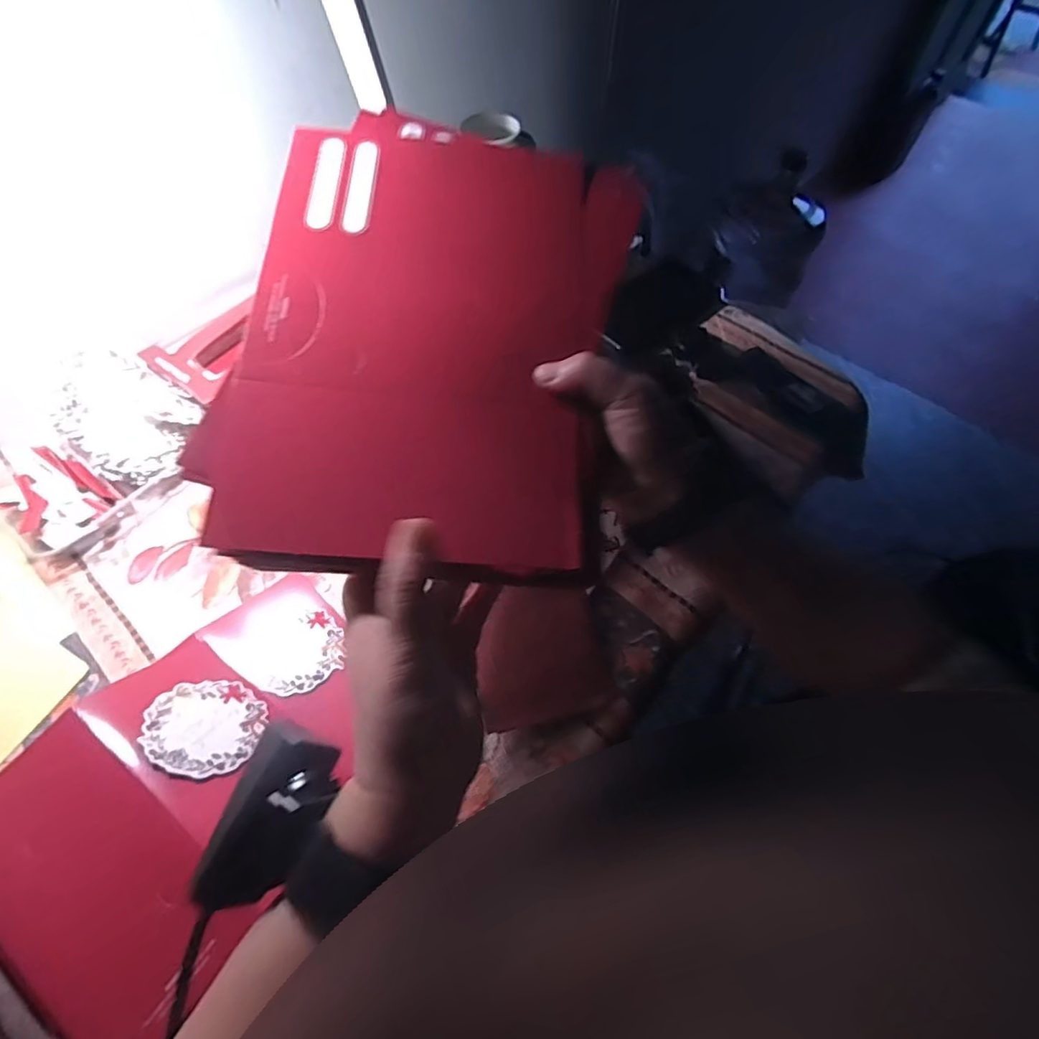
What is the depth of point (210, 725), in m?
0.347
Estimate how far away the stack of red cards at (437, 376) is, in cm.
29.6
